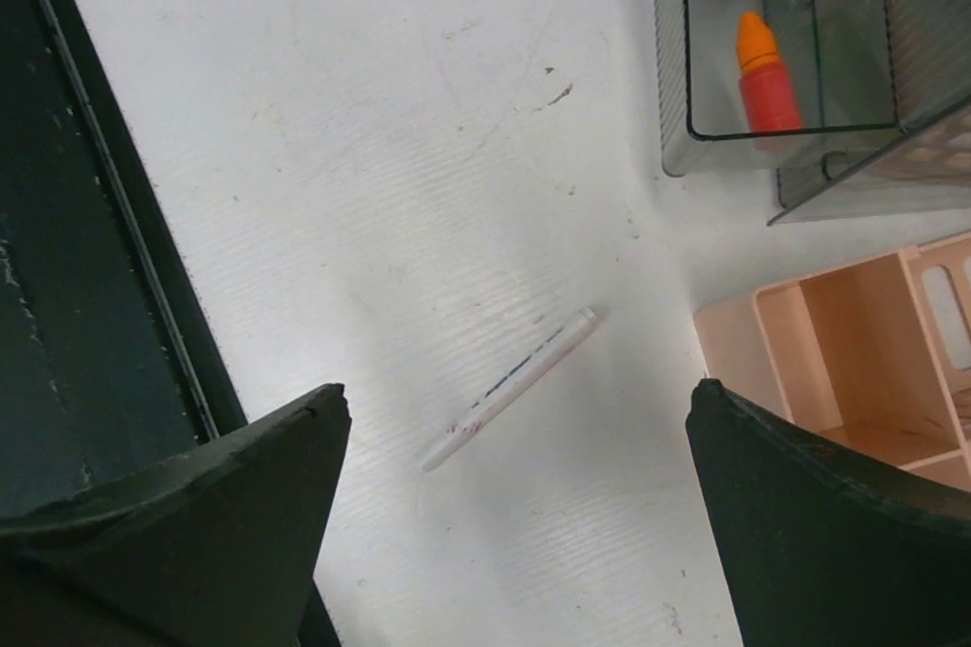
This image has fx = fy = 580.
(1) In a sideways sweep starting at the far right edge of the camera view, does the gripper line up with the orange bottle at (766, 81) after or before its current spot?
Solution: before
(2) Suppose the image is mirrored so that its left and right trade places. Is the orange bottle at (766, 81) then on the right or left side?
Solution: left
